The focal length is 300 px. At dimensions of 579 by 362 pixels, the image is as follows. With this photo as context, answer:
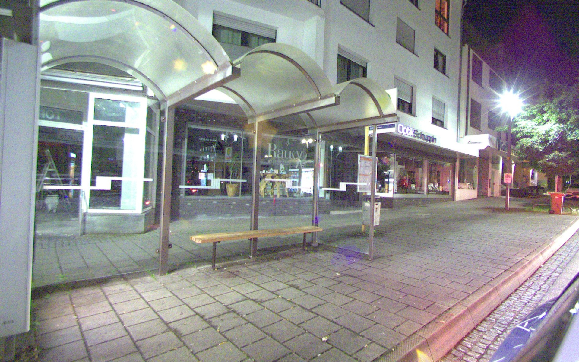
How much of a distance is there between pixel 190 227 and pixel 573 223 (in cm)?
1166

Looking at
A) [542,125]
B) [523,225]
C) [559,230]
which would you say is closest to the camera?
[559,230]

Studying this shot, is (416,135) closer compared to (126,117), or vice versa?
(126,117)

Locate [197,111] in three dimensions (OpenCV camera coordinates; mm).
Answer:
(-2618, -1902, 8949)

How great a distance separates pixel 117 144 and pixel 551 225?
11406mm

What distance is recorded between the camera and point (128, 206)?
692cm

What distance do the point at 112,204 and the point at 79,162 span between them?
10531 mm

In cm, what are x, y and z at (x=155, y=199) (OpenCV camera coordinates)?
(-348, 56, 803)

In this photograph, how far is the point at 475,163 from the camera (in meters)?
21.5

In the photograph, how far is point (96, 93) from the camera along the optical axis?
6.61m

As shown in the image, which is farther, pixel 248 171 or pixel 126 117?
pixel 248 171

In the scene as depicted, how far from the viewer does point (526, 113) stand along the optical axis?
50.4ft

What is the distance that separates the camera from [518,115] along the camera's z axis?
15.7m

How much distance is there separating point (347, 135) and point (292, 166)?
14.2 ft

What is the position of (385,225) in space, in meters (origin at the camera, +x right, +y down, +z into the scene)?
(2.88, 1.32, 8.65)

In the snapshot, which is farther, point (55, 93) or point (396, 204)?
point (396, 204)

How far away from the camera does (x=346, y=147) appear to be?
45.1 ft

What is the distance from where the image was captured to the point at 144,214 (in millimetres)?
6666

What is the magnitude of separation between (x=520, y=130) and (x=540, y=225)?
9.37 m

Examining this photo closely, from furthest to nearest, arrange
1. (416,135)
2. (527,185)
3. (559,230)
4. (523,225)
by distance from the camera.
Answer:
(527,185), (416,135), (523,225), (559,230)

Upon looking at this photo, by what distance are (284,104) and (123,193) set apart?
4650 millimetres

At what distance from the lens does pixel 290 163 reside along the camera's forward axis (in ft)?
50.6

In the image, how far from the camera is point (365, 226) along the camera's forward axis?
7.47 metres
